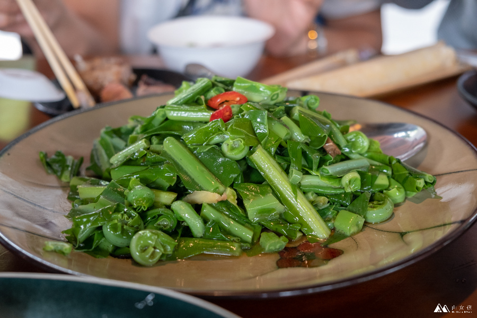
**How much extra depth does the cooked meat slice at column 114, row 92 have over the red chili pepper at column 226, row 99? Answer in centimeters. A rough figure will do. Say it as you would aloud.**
Thirteen centimetres.

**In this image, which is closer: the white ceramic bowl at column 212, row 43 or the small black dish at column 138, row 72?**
The small black dish.

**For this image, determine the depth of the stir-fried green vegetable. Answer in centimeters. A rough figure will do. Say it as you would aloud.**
Twenty-eight centimetres.

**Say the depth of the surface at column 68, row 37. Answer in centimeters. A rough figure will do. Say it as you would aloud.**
Sixty-three centimetres.

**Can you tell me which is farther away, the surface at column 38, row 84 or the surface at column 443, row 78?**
The surface at column 443, row 78.

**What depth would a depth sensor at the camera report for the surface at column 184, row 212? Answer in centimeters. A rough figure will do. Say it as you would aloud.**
Twenty-seven centimetres.

